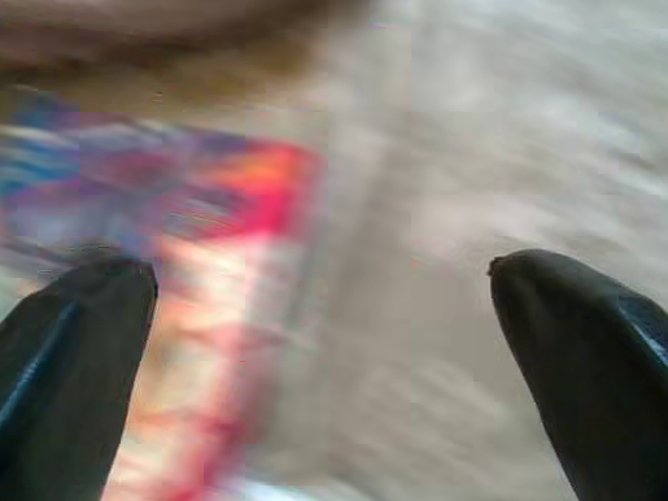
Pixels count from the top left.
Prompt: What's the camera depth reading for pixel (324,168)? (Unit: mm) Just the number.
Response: 228

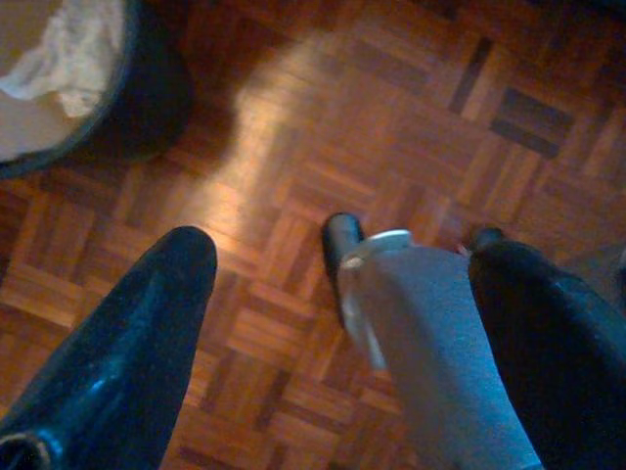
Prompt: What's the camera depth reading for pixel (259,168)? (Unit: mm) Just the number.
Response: 623

